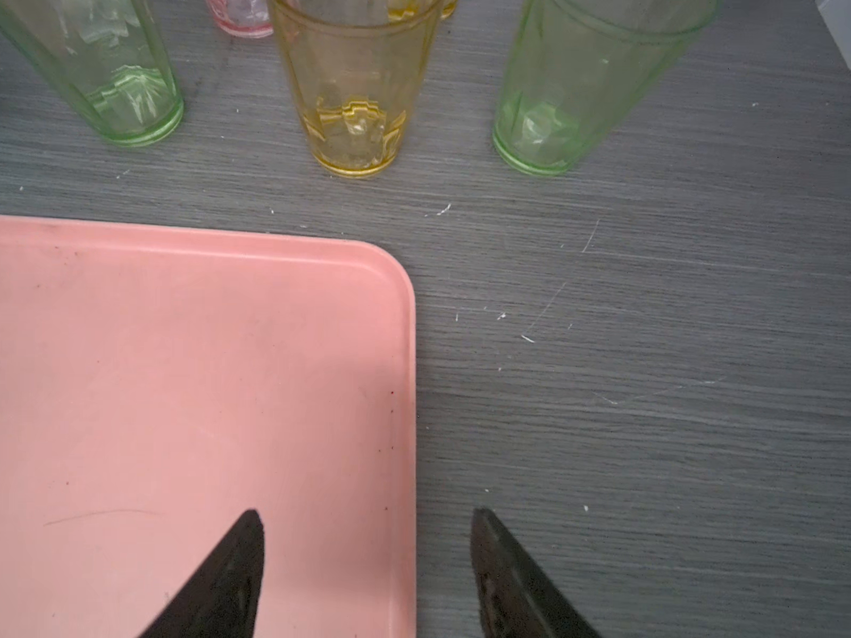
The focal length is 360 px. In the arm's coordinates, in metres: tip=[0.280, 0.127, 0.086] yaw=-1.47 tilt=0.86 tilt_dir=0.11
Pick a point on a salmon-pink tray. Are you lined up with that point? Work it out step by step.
Salmon-pink tray: at (134, 382)
Going straight down, the gripper lands at: (370, 504)
Error right in the image ≈ -0.116 m
Error up in the image ≈ 0.052 m
Image right, in the arm's axes = (cos(yaw), sin(yaw)) = (cos(-1.47), sin(-1.47)) = (0.101, -0.995)
Image up, in the arm's axes = (-sin(yaw), cos(yaw)) = (0.995, 0.101)
Move = error right × image right + error up × image up = -0.116 × (0.101, -0.995) + 0.052 × (0.995, 0.101) = (0.040, 0.121) m
New position = tip + move = (0.280, 0.127) + (0.040, 0.121) = (0.320, 0.248) m
Length of the move = √(0.040² + 0.121²) = 0.127 m
Lined up (within 0.02 m)? 0.127 ≥ 0.02, so no
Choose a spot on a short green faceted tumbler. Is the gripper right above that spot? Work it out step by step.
Short green faceted tumbler: at (592, 49)
Going straight down, the gripper lands at: (370, 504)
Error right in the image ≈ 0.100 m
Error up in the image ≈ 0.174 m
Image right, in the arm's axes = (cos(yaw), sin(yaw)) = (cos(-1.47), sin(-1.47)) = (0.101, -0.995)
Image up, in the arm's axes = (-sin(yaw), cos(yaw)) = (0.995, 0.101)
Move = error right × image right + error up × image up = 0.100 × (0.101, -0.995) + 0.174 × (0.995, 0.101) = (0.183, -0.082) m
New position = tip + move = (0.280, 0.127) + (0.183, -0.082) = (0.463, 0.045) m
Length of the move = √(0.183² + (-0.082)²) = 0.201 m
Lined up (within 0.02 m)? 0.201 ≥ 0.02, so no
